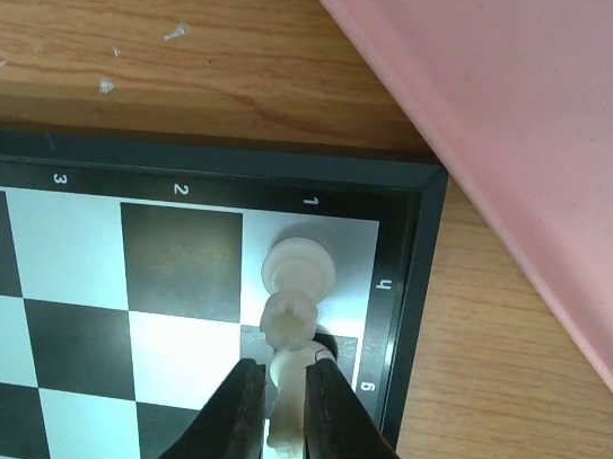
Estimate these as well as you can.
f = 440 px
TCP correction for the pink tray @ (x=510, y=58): Right 2.0 inches, up 2.5 inches
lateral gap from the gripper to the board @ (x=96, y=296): Left 2.1 inches
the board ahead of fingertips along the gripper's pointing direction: 1.1 inches
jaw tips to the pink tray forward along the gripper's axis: 1.5 inches
